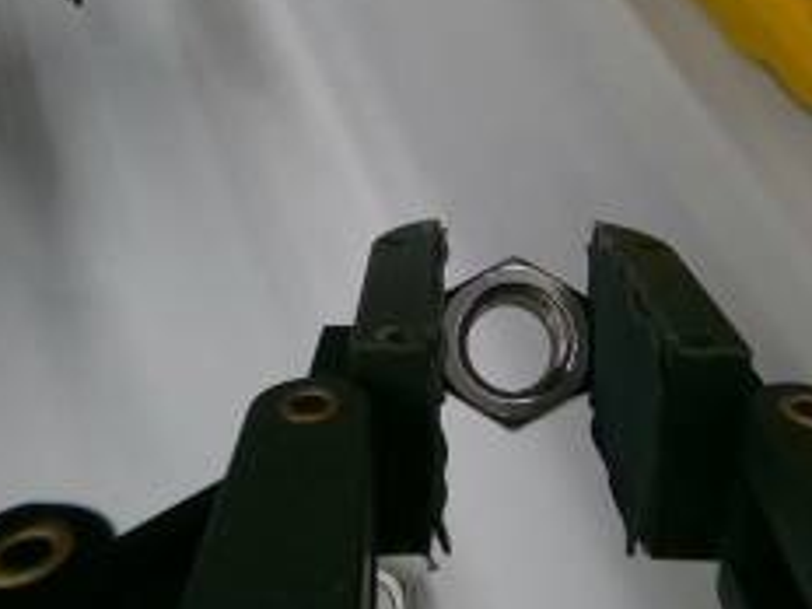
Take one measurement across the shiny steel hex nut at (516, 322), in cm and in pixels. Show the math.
Real size ~ 2.1 cm
Edge pixels: (516, 260), (516, 428)
Apparent size = 428 - 260 = 168 px
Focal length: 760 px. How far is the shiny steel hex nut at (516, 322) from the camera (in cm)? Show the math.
Distance = focal length * real size / apparent size = 760 * 2.1 / 168 = 9.5 cm
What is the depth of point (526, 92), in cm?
25.4
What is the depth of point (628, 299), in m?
0.087
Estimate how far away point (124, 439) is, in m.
0.222
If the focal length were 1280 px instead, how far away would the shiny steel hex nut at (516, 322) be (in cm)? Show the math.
Distance = focal length * real size / apparent size = 1280 * 2.1 / 168 = 16.0 cm
